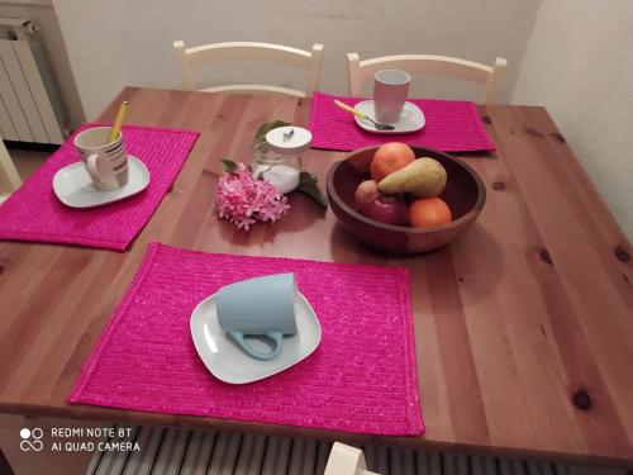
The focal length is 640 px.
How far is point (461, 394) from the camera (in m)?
0.827
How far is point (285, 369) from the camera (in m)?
0.846
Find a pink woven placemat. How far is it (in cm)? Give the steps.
Location: (293, 395)
Endpoints: (100, 340), (414, 355)
Size in the image = sqrt((414 - 100)^2 + (355 - 340)^2) = 314 px
True size: about 41.9 cm
Distance from the camera = focal length * true size / size in the image = 640 * 41.9 / 314 = 85.4 cm
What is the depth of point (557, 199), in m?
1.145
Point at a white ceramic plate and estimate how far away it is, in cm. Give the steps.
Location: (236, 357)
Endpoints: (195, 346), (319, 341)
Size in the image = sqrt((319 - 195)^2 + (346 - 341)^2) = 124 px
True size: about 16.7 cm
Distance from the camera = focal length * true size / size in the image = 640 * 16.7 / 124 = 86.2 cm
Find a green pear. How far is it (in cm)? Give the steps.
Location: (415, 179)
Endpoints: (379, 185), (446, 175)
Size in the image = sqrt((446 - 379)^2 + (185 - 175)^2) = 68 px
True size: about 10.5 cm
Distance from the camera = focal length * true size / size in the image = 640 * 10.5 / 68 = 98.8 cm
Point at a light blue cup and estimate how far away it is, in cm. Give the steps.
Location: (258, 312)
Endpoints: (228, 333), (295, 284)
Size in the image = sqrt((295 - 228)^2 + (333 - 284)^2) = 83 px
True size: about 11.0 cm
Distance from the camera = focal length * true size / size in the image = 640 * 11.0 / 83 = 84.8 cm
